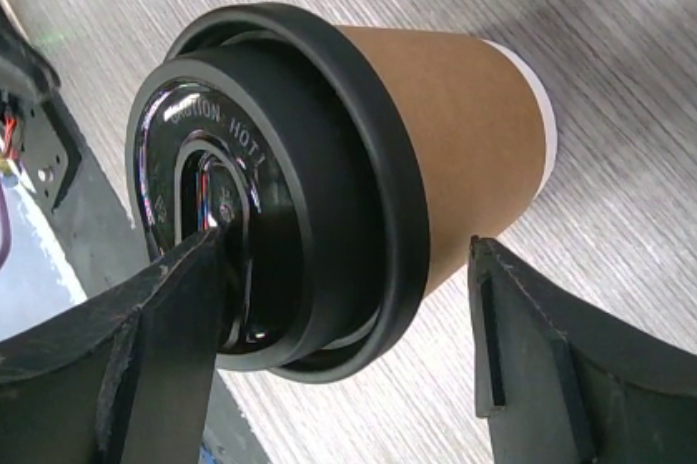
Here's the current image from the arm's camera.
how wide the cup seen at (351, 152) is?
I'd say 9.3 cm.

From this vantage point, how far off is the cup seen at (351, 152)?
I'd say 12.4 cm.

